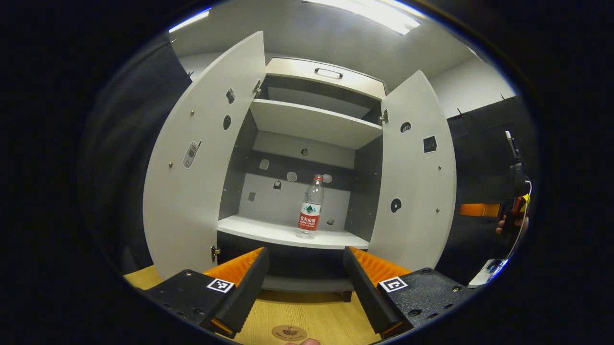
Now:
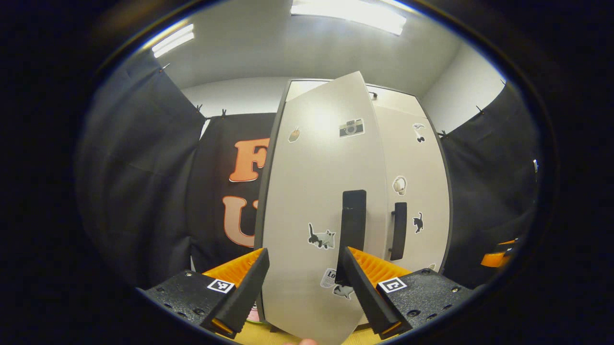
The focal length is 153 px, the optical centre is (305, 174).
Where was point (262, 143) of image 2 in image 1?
hidden
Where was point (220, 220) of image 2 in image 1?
hidden
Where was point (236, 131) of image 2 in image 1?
hidden
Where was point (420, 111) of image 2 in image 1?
[382, 94]
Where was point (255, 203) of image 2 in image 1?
hidden
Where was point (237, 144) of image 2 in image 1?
hidden
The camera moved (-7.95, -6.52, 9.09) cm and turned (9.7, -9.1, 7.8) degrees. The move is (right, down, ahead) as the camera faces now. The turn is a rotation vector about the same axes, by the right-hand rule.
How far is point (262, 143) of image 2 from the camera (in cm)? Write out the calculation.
In image 1: hidden, so can't triangulate
Depth ≈ 91.5 cm
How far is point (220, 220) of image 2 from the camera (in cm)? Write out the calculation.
In image 1: hidden, so can't triangulate
Depth ≈ 77.4 cm
